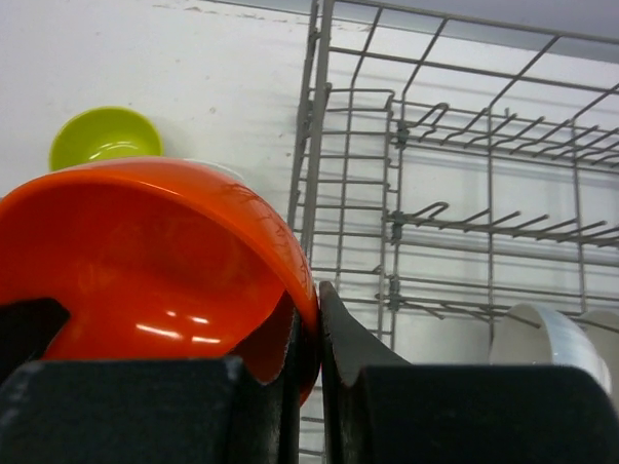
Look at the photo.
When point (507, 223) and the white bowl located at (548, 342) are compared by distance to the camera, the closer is the white bowl located at (548, 342).
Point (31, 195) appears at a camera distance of 110 mm.
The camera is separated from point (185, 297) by 170 mm.
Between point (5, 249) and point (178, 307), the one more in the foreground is point (5, 249).
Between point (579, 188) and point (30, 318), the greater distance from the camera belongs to point (579, 188).
